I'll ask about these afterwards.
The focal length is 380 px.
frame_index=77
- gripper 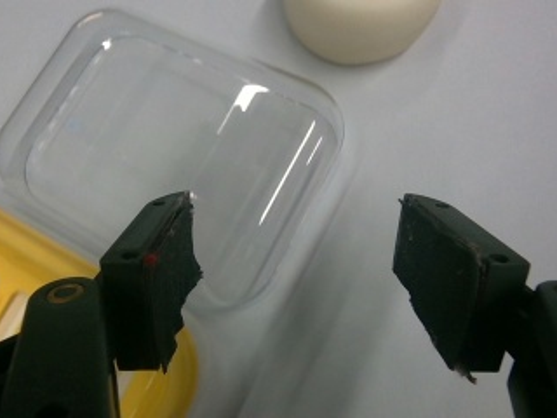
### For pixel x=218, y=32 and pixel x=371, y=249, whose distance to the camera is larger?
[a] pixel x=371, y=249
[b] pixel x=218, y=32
[b] pixel x=218, y=32

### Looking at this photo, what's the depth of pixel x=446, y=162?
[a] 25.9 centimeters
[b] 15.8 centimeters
[b] 15.8 centimeters

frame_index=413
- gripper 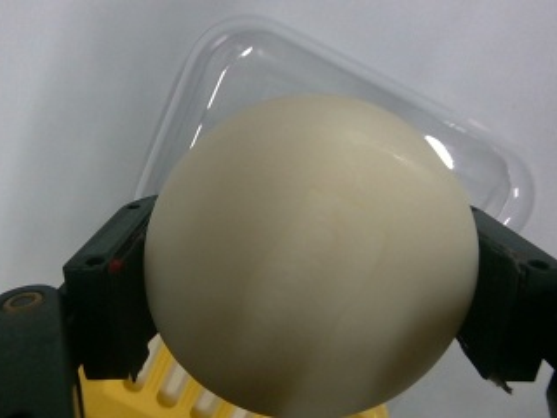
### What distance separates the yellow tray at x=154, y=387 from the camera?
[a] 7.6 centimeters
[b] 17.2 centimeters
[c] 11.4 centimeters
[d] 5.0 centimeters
[b] 17.2 centimeters

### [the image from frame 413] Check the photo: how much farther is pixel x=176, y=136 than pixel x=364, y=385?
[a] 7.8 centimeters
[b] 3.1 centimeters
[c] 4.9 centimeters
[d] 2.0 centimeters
[a] 7.8 centimeters

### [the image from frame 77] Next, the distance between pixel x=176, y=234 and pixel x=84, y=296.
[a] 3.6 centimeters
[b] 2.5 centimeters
[b] 2.5 centimeters

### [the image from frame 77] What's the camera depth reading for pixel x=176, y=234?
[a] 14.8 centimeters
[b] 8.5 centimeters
[b] 8.5 centimeters

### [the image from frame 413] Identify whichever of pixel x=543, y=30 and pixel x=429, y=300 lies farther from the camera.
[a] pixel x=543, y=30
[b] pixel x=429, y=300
[a] pixel x=543, y=30

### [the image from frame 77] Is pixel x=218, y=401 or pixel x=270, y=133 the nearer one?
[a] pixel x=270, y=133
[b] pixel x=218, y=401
[b] pixel x=218, y=401

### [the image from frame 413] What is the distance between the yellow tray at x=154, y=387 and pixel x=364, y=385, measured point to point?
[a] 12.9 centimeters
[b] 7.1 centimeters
[a] 12.9 centimeters

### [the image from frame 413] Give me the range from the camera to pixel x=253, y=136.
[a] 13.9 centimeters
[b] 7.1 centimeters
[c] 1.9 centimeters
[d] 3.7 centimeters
[b] 7.1 centimeters

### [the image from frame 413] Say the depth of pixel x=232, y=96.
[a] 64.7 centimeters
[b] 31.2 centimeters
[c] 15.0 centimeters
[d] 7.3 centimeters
[c] 15.0 centimeters

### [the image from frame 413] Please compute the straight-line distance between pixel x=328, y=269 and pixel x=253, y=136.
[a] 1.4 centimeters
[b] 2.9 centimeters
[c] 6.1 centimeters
[b] 2.9 centimeters

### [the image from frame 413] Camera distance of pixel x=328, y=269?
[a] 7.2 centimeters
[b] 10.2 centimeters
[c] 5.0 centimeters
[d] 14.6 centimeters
[a] 7.2 centimeters

